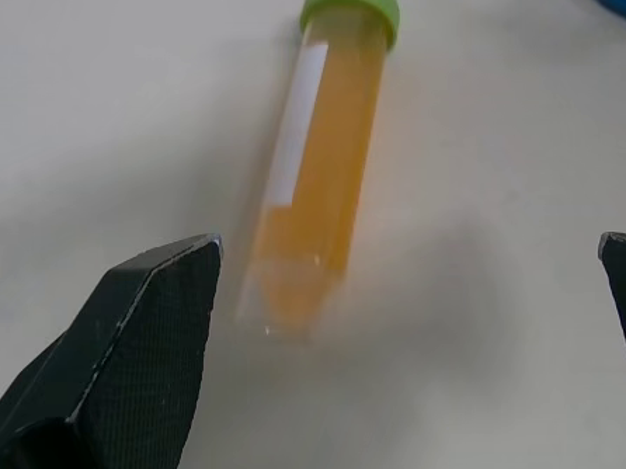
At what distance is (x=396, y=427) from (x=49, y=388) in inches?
3.47

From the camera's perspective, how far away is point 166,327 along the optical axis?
0.079 m

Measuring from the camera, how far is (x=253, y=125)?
7.23 inches

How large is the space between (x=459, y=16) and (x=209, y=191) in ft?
0.356

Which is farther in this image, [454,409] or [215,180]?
[215,180]

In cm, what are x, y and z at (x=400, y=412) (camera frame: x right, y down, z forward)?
(2.1, 4.2, 13.3)

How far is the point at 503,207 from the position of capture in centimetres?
15.5

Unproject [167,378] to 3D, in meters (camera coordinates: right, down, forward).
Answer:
(-0.020, 0.019, 0.079)

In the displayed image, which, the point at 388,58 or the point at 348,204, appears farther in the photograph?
the point at 388,58

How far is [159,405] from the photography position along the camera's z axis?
7.5 cm

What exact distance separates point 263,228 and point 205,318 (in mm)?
52

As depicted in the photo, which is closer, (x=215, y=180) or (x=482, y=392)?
(x=482, y=392)

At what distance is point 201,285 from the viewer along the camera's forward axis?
0.094 metres

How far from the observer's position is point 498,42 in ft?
0.611

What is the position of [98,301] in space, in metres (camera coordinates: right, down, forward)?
(-0.027, 0.008, 0.073)

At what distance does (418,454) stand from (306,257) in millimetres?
52

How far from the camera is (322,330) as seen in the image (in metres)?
0.148

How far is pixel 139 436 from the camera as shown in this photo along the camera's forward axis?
0.070m

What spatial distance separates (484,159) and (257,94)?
78 millimetres

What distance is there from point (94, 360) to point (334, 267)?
80mm

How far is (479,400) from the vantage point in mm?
129
